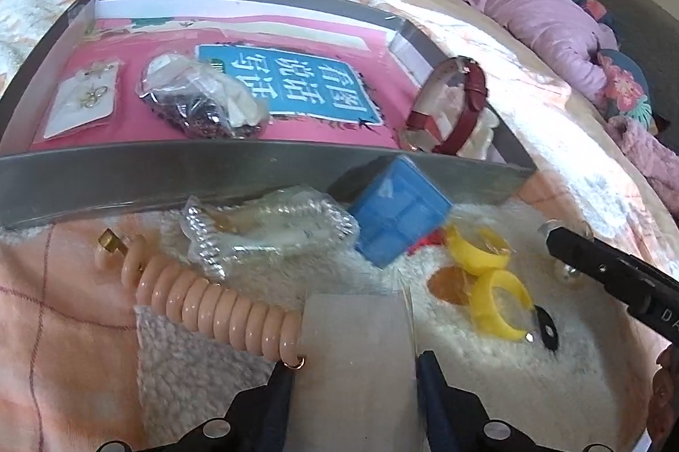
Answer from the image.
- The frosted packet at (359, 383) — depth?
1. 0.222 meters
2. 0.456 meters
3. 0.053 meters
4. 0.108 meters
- 4
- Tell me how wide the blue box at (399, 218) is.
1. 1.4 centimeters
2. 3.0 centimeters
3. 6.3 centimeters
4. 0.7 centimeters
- 2
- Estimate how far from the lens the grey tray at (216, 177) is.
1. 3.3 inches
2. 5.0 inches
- 2
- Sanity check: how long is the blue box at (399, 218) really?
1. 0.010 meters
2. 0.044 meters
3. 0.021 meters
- 2
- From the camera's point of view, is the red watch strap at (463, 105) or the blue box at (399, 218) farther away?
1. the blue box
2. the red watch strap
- 2
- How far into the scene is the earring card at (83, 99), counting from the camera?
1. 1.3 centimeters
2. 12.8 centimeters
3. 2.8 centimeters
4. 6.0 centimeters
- 2
